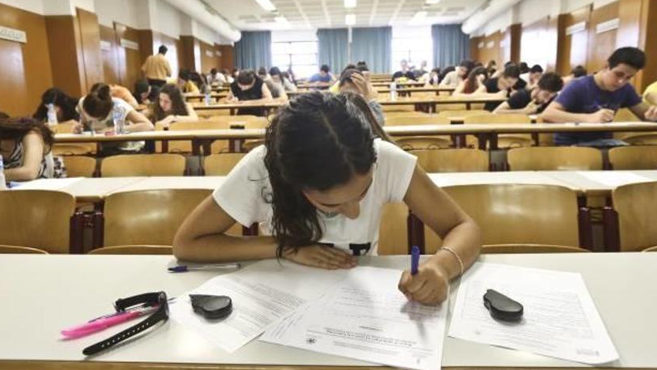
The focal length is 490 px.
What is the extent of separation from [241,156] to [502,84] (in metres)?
5.29

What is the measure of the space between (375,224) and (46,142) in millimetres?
2269

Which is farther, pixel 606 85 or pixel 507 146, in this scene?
pixel 507 146

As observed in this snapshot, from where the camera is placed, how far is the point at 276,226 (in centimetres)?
128

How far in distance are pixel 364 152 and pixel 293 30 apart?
19971 millimetres

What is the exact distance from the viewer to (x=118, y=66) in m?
10.0

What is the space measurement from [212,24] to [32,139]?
13094mm

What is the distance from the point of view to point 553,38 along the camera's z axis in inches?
424

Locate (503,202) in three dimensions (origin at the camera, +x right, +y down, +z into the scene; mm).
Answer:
(613, 62, 1724)

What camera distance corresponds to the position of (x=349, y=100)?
3.93 feet

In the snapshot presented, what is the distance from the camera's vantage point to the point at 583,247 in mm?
1702

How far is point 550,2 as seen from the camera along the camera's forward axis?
11.2m

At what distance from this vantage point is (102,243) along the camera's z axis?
180cm

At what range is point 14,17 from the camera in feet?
23.0

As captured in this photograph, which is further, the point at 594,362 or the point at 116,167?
the point at 116,167

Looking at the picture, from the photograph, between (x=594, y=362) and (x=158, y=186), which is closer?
(x=594, y=362)

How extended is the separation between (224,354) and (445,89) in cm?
900

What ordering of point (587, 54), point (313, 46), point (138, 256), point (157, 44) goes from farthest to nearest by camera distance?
point (313, 46)
point (157, 44)
point (587, 54)
point (138, 256)

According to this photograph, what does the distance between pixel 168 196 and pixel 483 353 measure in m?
1.35

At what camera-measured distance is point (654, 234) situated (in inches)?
67.1

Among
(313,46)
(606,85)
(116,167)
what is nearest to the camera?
(116,167)

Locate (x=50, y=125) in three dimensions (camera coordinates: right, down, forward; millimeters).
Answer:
(-2701, -579, 4781)

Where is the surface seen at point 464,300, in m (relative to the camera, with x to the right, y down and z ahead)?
(0.28, 0.24, 1.01)
